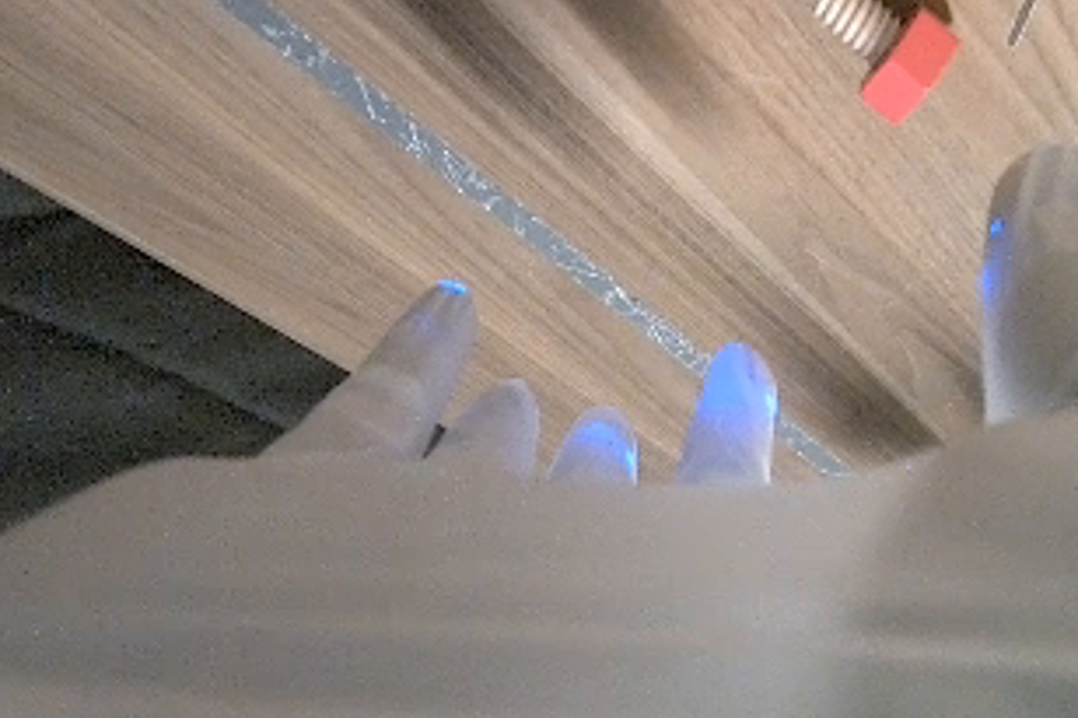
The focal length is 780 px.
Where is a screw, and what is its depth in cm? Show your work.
Pixel: (911, 43)
Edge pixels: (815, 9), (935, 81)
Size in the image = √((935 − 815)² + (81 − 9)²) = 140 px
True size ≈ 3.3 cm
Depth = focal length × true size ÷ size in the image = 780 × 3.3 ÷ 140 = 18.4 cm
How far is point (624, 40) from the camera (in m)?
0.224
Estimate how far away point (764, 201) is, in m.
0.265
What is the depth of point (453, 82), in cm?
25.7
